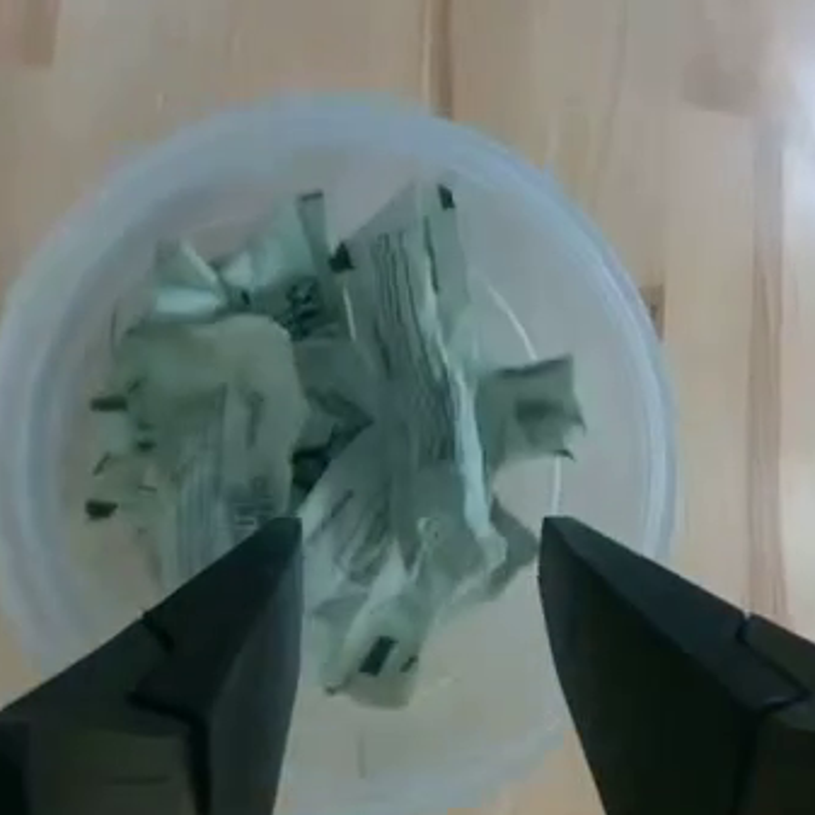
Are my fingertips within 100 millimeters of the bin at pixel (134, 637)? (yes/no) Yes.
